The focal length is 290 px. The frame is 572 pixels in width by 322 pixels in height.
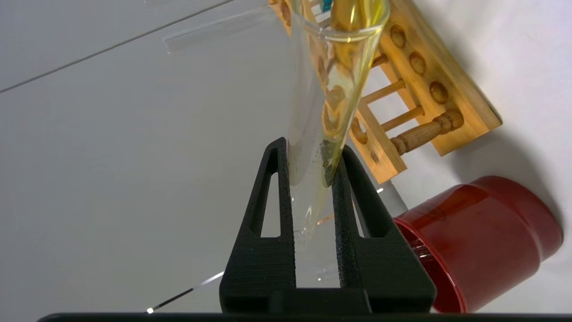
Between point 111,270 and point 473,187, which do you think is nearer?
point 473,187

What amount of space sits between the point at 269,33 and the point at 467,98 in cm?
36.1

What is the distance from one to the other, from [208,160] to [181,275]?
164mm

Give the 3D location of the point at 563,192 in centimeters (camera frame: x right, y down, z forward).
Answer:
(18.1, 2.1, 18.5)

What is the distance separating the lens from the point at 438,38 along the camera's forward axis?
0.221 meters

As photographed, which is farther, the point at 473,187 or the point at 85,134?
the point at 85,134

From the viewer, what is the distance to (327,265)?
0.392 metres

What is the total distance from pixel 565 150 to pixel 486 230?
66 mm

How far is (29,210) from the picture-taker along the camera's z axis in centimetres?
41.1

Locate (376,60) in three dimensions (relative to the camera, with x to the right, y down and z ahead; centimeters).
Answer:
(8.7, -9.2, 26.8)

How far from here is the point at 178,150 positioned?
43.3 centimetres

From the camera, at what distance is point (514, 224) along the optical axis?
0.194 metres

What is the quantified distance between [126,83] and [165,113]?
0.275 ft

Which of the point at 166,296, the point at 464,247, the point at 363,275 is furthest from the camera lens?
the point at 166,296

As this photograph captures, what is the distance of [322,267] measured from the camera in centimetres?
39.1

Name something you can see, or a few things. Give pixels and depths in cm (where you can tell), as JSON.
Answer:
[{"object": "red cup", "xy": [491, 232], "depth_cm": 19.2}, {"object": "tube", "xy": [330, 89]}]

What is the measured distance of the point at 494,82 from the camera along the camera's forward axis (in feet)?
0.636

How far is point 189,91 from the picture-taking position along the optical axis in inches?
17.87
